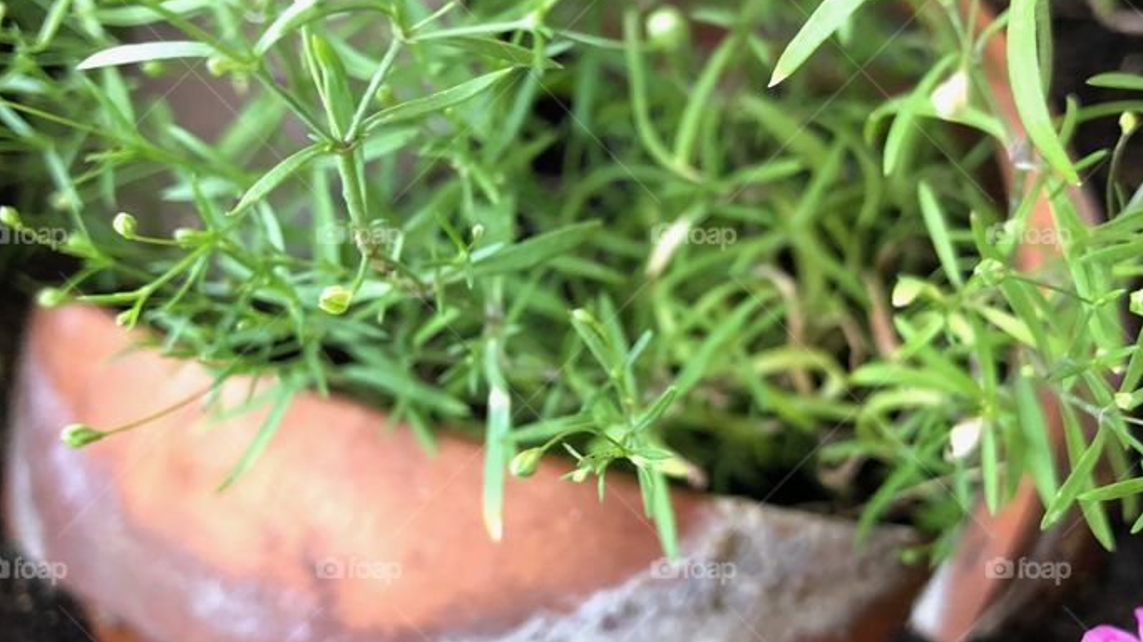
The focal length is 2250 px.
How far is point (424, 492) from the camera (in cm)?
17.8
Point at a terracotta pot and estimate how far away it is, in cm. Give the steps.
Position in the image: (440, 606)
Edge pixels: (14, 530), (1026, 597)
Size in pixels = √((1026 − 14)² + (597 − 530)²) = 1014 px
Real size ≈ 8.2 cm
Depth = focal length × real size / size in pixels = 2250 × 8.2 / 1014 = 18.2 cm
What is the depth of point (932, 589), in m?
0.18
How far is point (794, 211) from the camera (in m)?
0.19
